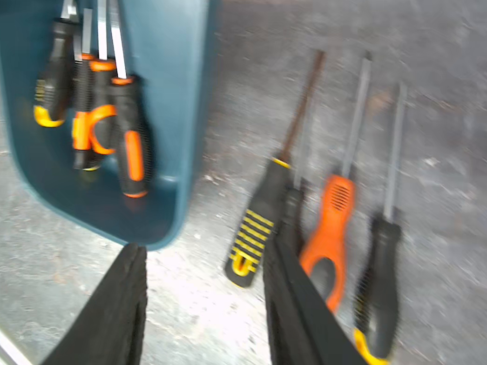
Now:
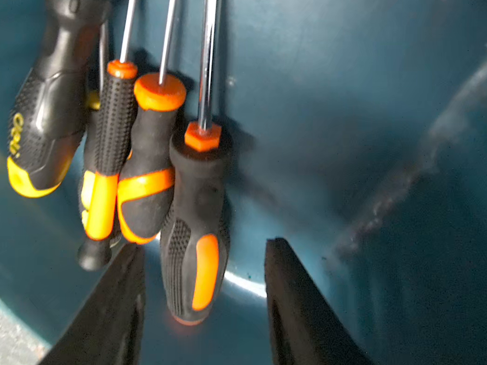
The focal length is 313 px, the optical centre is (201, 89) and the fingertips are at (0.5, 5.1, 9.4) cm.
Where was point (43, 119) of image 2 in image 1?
[52, 80]
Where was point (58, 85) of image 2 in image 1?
[58, 64]
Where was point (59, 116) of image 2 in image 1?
[59, 78]
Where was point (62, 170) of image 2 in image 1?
[62, 111]
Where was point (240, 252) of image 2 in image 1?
[161, 156]
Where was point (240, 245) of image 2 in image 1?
[160, 151]
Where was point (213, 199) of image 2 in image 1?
[131, 108]
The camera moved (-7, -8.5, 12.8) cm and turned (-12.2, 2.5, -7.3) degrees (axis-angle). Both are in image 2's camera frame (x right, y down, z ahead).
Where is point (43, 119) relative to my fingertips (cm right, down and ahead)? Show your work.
Same point in image 1: (52, 80)
Lens distortion: small
Without the rotation = (52, 80) rotated by (12.2, -2.5, 7.3) degrees = (36, -10)
Shift in y = -10 - 119 = -129 px
Pixels from centre = -10 - 89 = -99 px
Depth = (focal length * move down - pixels from centre * move ahead) / shift = (313 * (-8.5) - (-99) * 12.8) / (-129) = (-2660.5 - (-1267.2)) / (-129) = -1393.3 / (-129) = 10.8 cm
Right of the camera = (x - centre x) * depth / focal length = (43 - 201) * 10.8 / 313 = -5.5 cm
Down from the camera = (y - centre y) * depth / focal length = (119 - 89) * 10.8 / 313 = 1.0 cm
From the fingertips = (right, down, depth) - fingertips = (-5.5, 1.0, 10.8) - (0.5, 5.1, 9.4) = (-6.0, -4.1, 1.4) cm
If I closed now, would that point be between the fingertips? no
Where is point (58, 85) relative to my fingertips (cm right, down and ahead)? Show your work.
Same point in image 1: (58, 64)
Lens distortion: small
Without the rotation = (58, 64) rotated by (12.2, -2.5, 7.3) degrees = (43, -27)
Shift in y = -27 - 85 = -112 px
Pixels from centre = -27 - 89 = -116 px
Depth = (focal length * move down - pixels from centre * move ahead) / shift = (313 * (-8.5) - (-116) * 12.8) / (-112) = (-2660.5 - (-1484.8)) / (-112) = -1175.7 / (-112) = 10.5 cm
Right of the camera = (x - centre x) * depth / focal length = (58 - 201) * 10.5 / 313 = -4.8 cm
Down from the camera = (y - centre y) * depth / focal length = (85 - 89) * 10.5 / 313 = -0.1 cm
From the fingertips = (right, down, depth) - fingertips = (-4.8, -0.1, 10.5) - (0.5, 5.1, 9.4) = (-5.3, -5.2, 1.1) cm
If I closed now, would that point be between the fingertips? no
